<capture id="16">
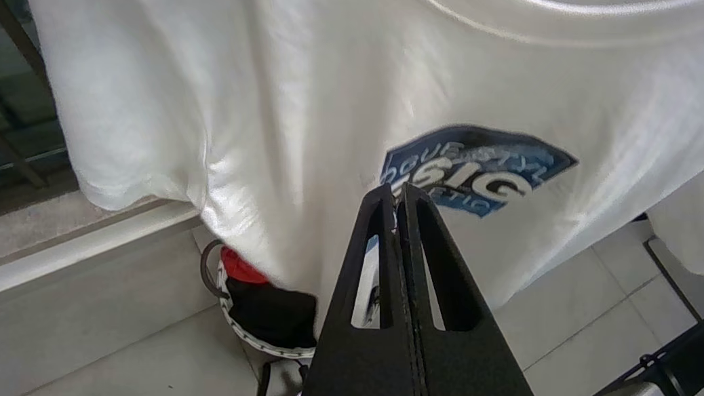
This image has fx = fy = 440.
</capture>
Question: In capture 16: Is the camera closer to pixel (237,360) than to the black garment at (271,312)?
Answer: No

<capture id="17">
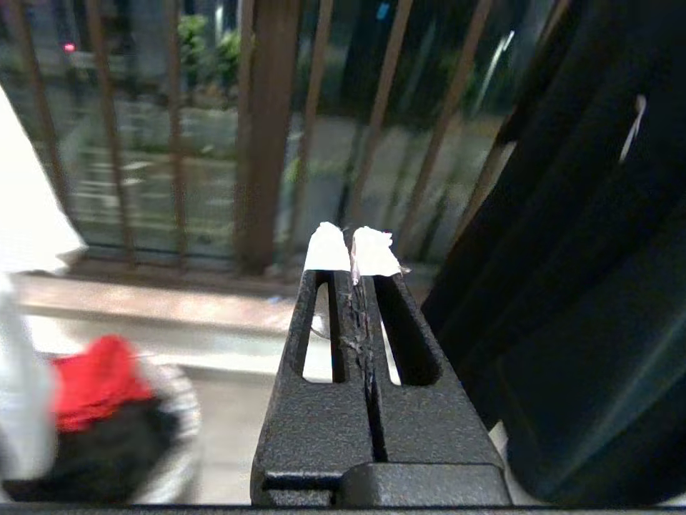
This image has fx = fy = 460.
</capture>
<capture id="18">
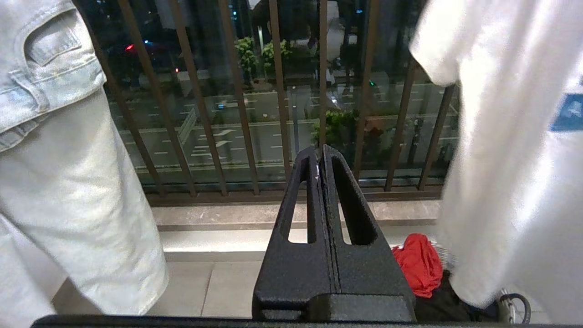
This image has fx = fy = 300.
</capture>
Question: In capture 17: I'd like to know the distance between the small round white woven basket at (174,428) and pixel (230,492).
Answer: 0.34 m

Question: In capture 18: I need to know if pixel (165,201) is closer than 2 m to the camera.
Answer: Yes

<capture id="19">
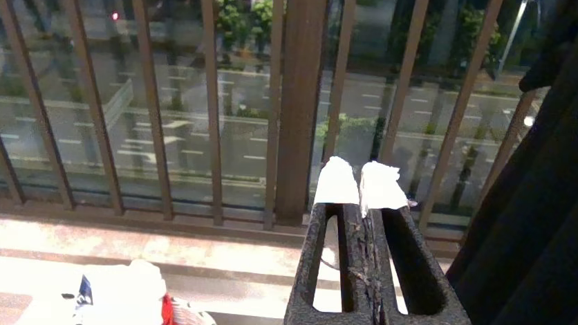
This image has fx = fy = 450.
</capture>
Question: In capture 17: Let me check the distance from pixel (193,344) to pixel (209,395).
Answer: 0.13 m

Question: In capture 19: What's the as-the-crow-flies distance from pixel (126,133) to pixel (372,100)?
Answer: 0.56 m

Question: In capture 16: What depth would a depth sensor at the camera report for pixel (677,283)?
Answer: 1.62 m

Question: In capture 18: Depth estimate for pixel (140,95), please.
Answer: 0.93 m

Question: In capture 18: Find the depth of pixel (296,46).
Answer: 0.82 m

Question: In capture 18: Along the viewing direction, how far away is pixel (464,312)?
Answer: 0.80 m

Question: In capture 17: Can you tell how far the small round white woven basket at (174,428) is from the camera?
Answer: 0.78 m

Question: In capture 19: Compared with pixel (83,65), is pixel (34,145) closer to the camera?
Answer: No

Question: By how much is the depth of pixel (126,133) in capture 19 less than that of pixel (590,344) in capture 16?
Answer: 0.38 m

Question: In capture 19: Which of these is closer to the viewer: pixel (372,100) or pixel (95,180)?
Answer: Pixel (372,100)

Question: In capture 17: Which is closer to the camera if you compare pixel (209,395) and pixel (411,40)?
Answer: Pixel (411,40)

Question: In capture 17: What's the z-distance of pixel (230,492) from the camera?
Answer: 1.02 m

